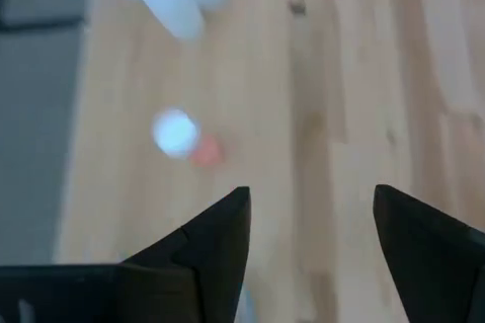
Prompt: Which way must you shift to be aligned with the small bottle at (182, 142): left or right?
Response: left

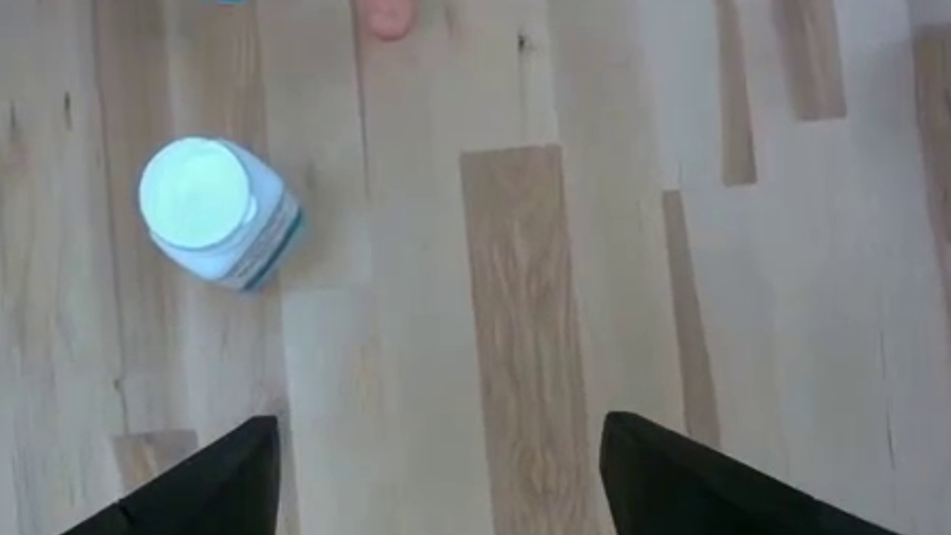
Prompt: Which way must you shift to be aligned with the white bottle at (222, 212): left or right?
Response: left

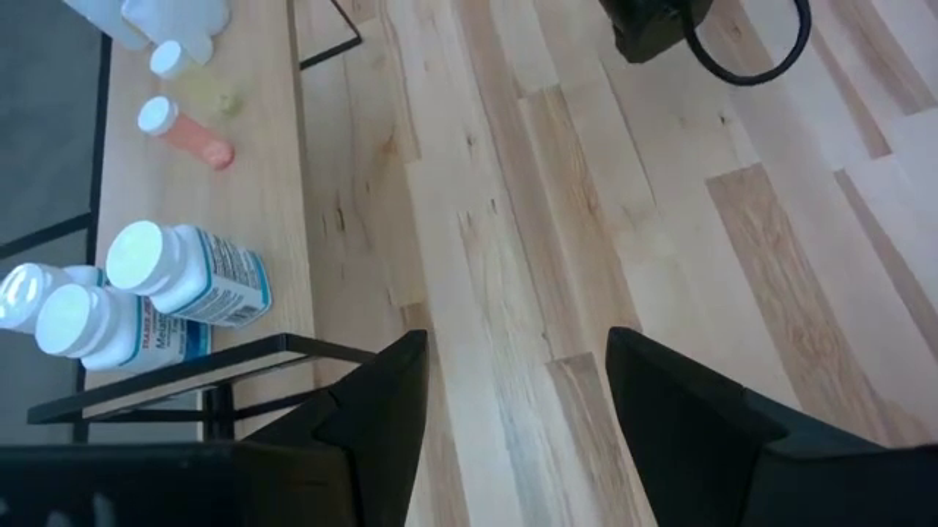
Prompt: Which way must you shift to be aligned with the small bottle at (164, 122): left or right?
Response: left

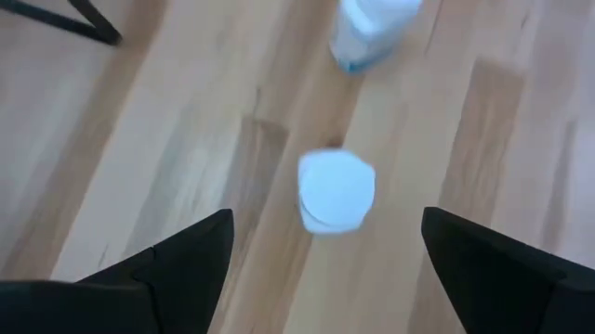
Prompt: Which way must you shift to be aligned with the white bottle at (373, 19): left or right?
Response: right

